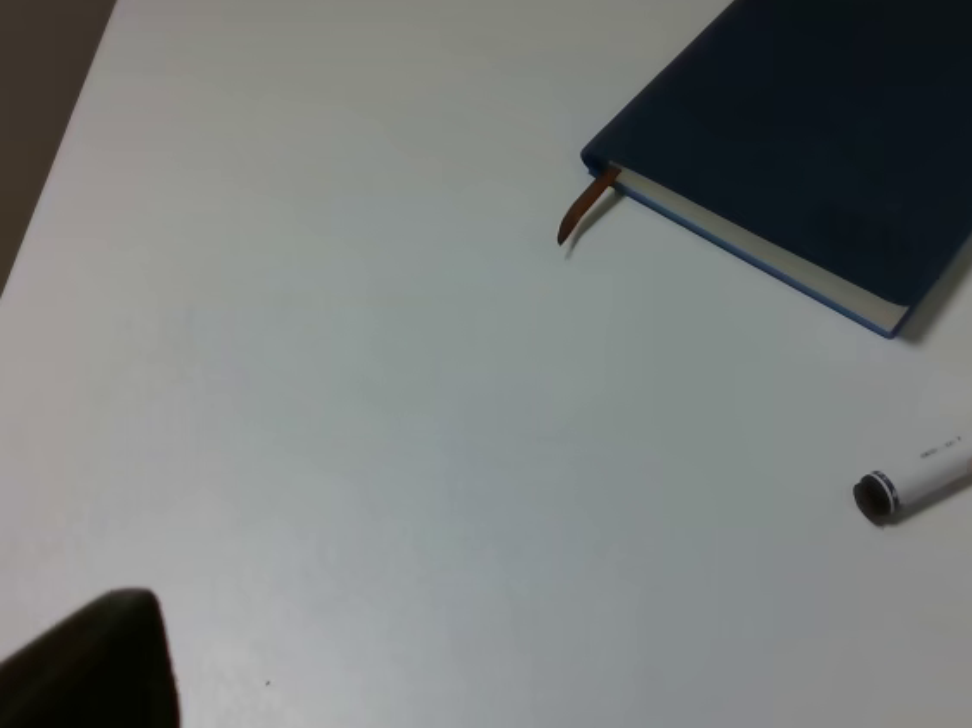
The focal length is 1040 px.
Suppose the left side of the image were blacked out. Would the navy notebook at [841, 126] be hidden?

no

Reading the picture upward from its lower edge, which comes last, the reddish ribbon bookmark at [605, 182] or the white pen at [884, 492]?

the reddish ribbon bookmark

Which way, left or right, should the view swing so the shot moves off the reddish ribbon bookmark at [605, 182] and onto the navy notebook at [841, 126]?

right

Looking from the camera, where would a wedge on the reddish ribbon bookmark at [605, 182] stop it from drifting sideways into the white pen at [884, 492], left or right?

right

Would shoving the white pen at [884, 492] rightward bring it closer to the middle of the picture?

no

